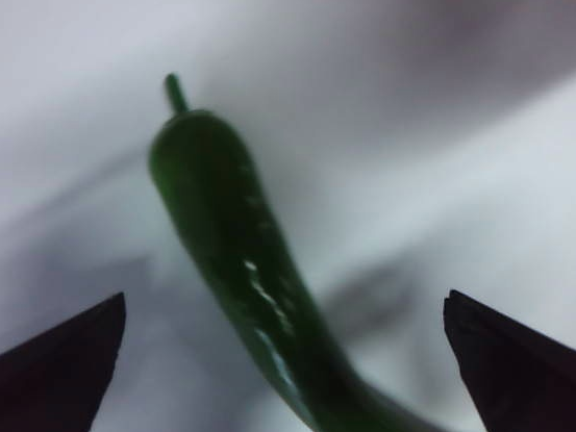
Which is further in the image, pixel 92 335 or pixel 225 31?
pixel 225 31

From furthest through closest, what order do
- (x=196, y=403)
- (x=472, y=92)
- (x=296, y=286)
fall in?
(x=472, y=92), (x=196, y=403), (x=296, y=286)

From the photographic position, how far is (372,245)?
0.173m

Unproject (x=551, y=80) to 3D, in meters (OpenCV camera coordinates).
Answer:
(0.104, -0.053, 0.187)

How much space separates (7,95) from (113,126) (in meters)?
0.038

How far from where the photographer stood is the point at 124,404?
15.7 cm

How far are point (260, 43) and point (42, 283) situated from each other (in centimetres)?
11.5

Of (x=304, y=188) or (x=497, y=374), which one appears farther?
(x=304, y=188)

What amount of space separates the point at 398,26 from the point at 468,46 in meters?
0.028

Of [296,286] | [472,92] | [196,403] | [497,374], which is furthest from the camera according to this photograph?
[472,92]

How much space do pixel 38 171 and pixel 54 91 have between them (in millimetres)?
30

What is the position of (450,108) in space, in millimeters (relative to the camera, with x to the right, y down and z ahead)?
(62, -41, 180)

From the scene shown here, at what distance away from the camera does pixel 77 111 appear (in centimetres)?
16.9

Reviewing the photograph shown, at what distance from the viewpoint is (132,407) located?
15.7 cm

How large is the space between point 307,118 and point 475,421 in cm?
12.5

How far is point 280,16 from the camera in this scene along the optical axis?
178mm

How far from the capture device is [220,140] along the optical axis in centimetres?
13.8

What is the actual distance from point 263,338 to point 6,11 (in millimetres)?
150

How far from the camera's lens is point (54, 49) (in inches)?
6.74

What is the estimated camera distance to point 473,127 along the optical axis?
0.181 meters

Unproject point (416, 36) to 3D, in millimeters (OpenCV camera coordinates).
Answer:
(49, -69, 182)

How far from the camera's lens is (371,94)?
0.177 m

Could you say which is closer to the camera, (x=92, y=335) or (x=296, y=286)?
(x=92, y=335)
